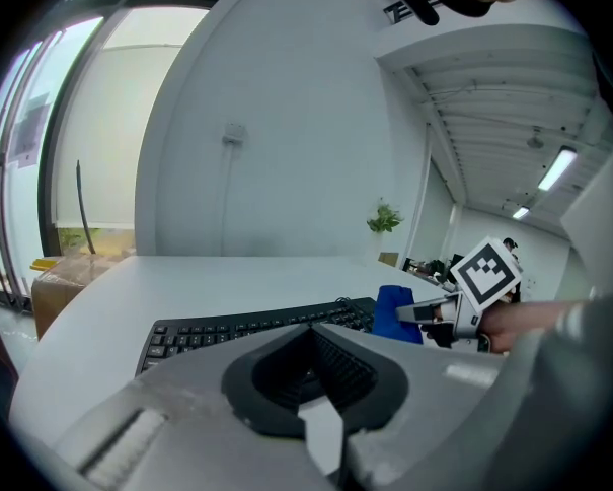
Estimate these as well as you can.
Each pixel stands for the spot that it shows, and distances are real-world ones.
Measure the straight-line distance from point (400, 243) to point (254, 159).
1.562 m
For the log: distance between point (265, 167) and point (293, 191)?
0.175 m
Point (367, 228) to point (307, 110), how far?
0.872 m
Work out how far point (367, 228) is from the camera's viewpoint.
1.108 m
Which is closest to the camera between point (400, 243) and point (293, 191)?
Point (293, 191)
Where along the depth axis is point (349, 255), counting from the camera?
1.083 m
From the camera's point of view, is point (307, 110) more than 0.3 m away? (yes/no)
Yes
